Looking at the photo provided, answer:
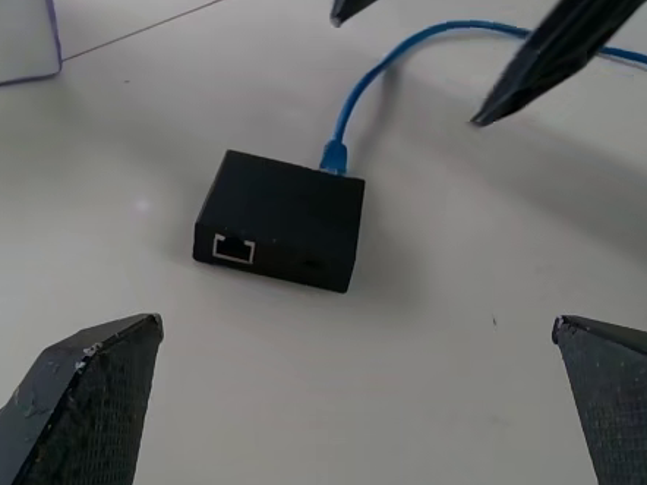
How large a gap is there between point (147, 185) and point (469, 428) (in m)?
0.154

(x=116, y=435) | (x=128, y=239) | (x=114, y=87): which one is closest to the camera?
(x=116, y=435)

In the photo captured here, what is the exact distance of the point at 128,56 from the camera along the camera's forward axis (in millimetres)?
299

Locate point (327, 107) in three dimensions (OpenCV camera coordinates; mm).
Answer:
(2, -67, 293)

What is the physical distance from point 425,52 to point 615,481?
30.5cm

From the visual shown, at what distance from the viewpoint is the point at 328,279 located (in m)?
0.209

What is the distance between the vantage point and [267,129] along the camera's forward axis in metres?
0.273

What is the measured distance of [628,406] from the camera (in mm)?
80

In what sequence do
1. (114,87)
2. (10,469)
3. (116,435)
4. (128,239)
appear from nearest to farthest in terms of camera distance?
(10,469), (116,435), (128,239), (114,87)

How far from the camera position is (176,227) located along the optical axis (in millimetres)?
222

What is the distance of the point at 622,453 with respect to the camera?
80mm

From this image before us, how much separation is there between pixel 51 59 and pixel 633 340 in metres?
0.271

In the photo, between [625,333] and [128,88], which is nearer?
[625,333]

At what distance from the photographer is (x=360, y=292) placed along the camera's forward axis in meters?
0.213

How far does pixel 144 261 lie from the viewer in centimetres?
20.6

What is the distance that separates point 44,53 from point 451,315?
0.215 m

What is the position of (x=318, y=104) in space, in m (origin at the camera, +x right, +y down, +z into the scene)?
(-0.003, -0.068, 0.294)

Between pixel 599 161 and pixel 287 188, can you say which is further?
pixel 599 161

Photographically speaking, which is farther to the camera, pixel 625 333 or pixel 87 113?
pixel 87 113

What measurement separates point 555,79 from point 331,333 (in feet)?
0.375

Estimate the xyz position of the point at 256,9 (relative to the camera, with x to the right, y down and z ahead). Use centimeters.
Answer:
(-4.0, -14.0, 35.7)

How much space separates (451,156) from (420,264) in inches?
3.03

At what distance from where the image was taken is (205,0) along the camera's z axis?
35.6cm
